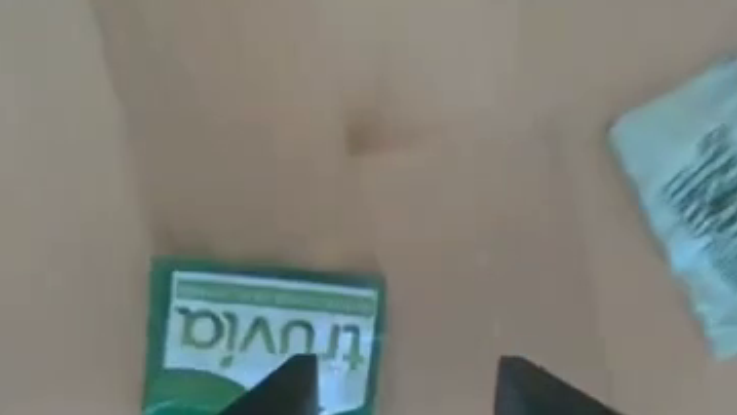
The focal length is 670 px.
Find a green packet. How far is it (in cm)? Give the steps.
Pixel: (241, 317)
Opposite edges: (148, 342), (377, 362)
Size in pixels = √((377 - 148)² + (362 - 342)²) = 230 px
Real size ≈ 5.1 cm
Distance = focal length · real size / size in pixels = 670 · 5.1 / 230 = 14.9 cm
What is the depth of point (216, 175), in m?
0.14
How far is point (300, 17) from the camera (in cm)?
14.0
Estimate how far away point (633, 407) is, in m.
0.15
